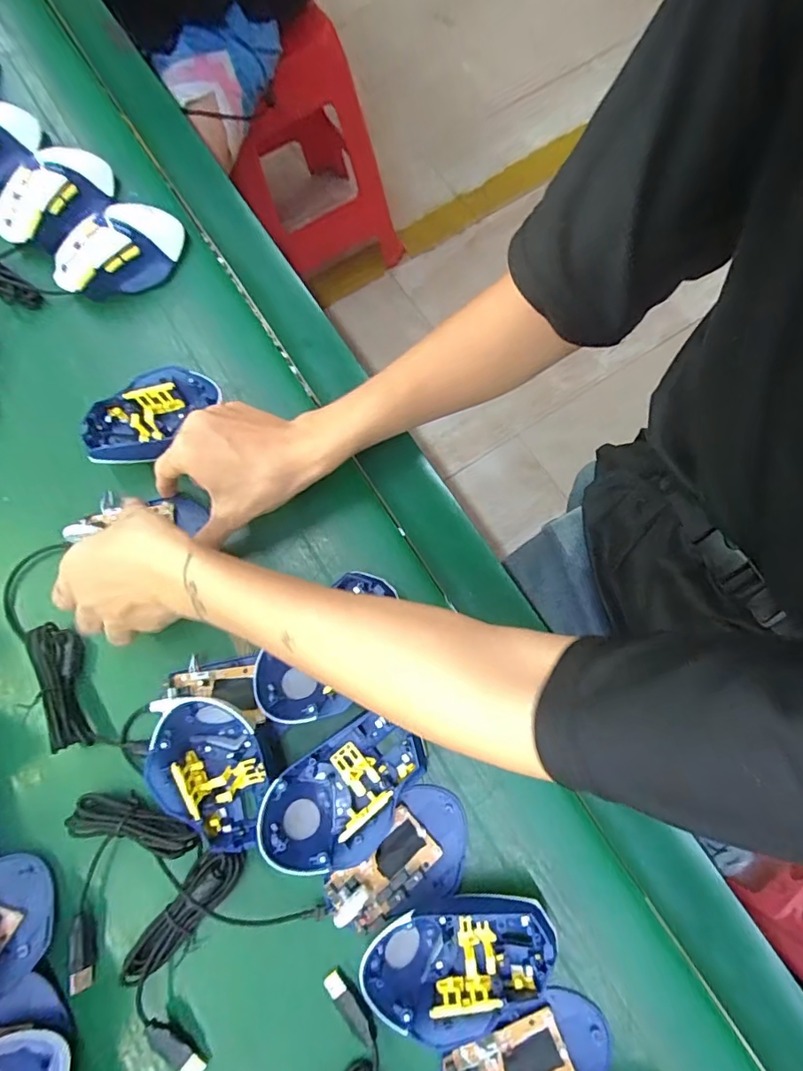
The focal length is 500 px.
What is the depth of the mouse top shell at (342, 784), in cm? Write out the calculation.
Edge pixels: (389, 722), (273, 868)
Physical size ≈ 12.9 cm
Apparent size = √((389 − 273)² + (868 − 722)²) = 186 px
Distance = focal length × physical size ÷ apparent size = 500 × 12.9 ÷ 186 = 34.7 cm
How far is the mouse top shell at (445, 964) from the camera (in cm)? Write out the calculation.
Edge pixels: (358, 972), (553, 970)
Physical size ≈ 12.7 cm
Apparent size = √((553 − 358)² + (972 − 970)²) = 195 px
Distance = focal length × physical size ÷ apparent size = 500 × 12.7 ÷ 195 = 32.6 cm
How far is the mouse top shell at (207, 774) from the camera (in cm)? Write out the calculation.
Edge pixels: (211, 697), (211, 850)
Physical size ≈ 10.6 cm
Apparent size = 850 − 697 = 153 px
Distance = focal length × physical size ÷ apparent size = 500 × 10.6 ÷ 153 = 34.6 cm
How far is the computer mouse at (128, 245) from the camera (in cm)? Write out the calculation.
Edge pixels: (56, 251), (184, 251)
Physical size ≈ 11.8 cm
Apparent size = 184 − 56 = 128 px
Distance = focal length × physical size ÷ apparent size = 500 × 11.8 ÷ 128 = 46.1 cm
